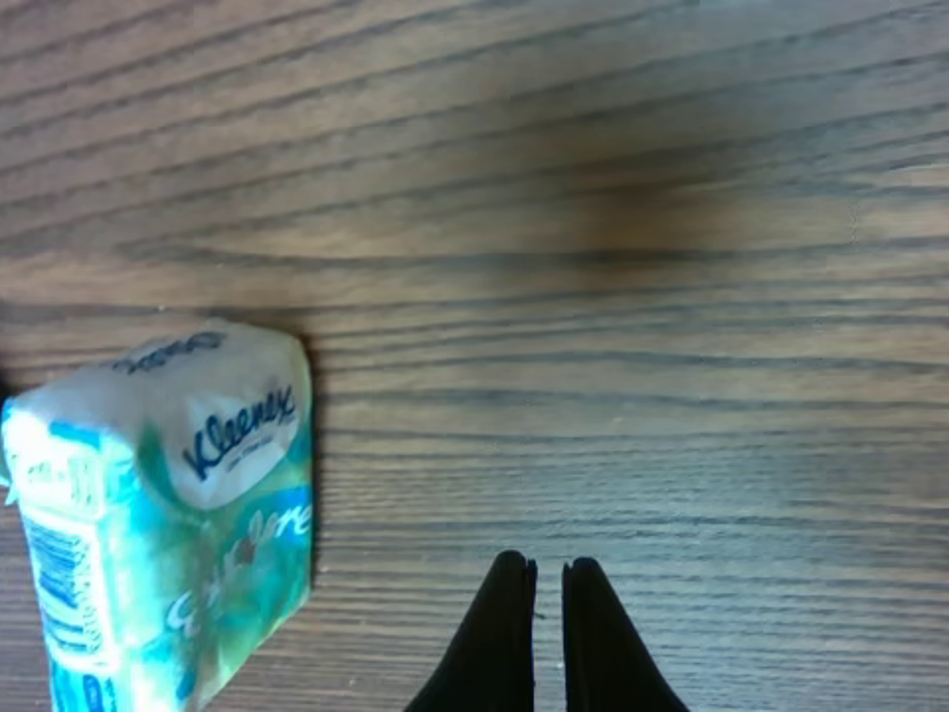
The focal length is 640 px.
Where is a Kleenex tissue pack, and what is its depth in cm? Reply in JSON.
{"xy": [159, 444], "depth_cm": 10.3}
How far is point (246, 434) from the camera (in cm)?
12.1
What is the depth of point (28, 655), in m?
0.192
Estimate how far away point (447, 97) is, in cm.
12.4
